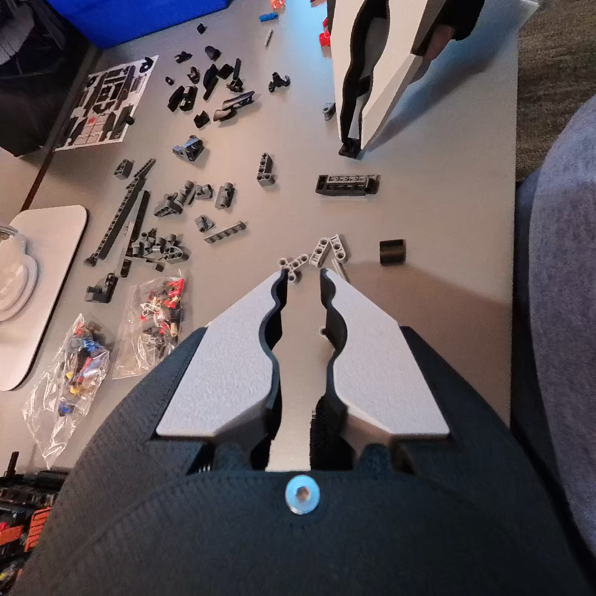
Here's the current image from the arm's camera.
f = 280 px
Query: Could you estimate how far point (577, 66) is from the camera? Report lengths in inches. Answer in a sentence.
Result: From the lens, point (577, 66) is about 37.6 in away.
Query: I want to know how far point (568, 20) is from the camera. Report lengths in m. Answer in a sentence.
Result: The range from the camera to point (568, 20) is 1.019 m.
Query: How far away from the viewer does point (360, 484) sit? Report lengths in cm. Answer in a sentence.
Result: In this image, the depth of point (360, 484) is roughly 5.0 cm.
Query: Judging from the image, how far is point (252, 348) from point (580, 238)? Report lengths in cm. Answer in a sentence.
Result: The distance separating point (252, 348) and point (580, 238) is roughly 15.3 cm.
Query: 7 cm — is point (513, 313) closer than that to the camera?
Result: no
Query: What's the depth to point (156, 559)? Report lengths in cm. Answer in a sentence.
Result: The camera sees point (156, 559) at a depth of 4.2 cm.
